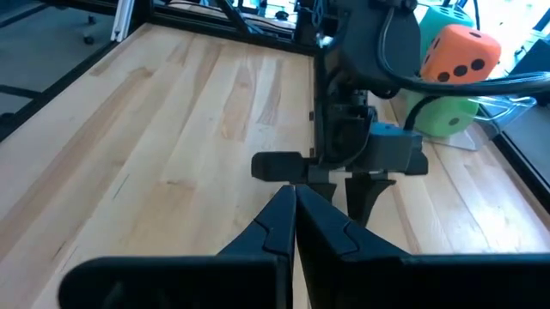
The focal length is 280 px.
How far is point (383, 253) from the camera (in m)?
0.057
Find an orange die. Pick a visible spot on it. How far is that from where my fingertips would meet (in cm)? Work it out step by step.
Where the fingertips would meet: pixel (299, 202), depth ~ 10.9 cm
Orange die: pixel (461, 60), depth ~ 40.5 cm
Forward = object depth - fingertip depth = 40.5 - 10.9 = 29.6 cm
Right of the fingertips ~ 26.5 cm
Down from the fingertips ~ -15.5 cm
Total distance = sqrt(forward**2 + right**2 + down**2) = sqrt(29.6**2 + 26.5**2 + (-15.5)**2) = 42.6 cm
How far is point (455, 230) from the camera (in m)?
0.348
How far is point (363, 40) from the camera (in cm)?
20.4
